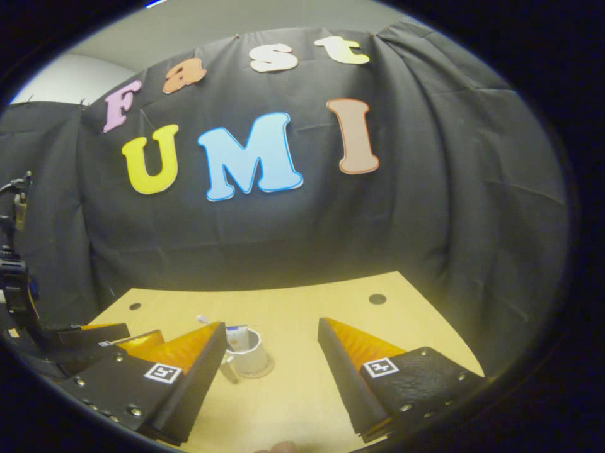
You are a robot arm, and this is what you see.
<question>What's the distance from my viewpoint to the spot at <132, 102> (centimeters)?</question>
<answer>52.0</answer>
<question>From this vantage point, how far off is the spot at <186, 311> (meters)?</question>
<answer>0.505</answer>
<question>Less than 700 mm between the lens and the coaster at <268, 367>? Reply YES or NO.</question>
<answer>YES</answer>
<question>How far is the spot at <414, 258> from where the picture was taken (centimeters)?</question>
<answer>68.8</answer>
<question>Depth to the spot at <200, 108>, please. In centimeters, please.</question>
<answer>57.7</answer>
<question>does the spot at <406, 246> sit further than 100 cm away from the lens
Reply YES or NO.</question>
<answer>NO</answer>
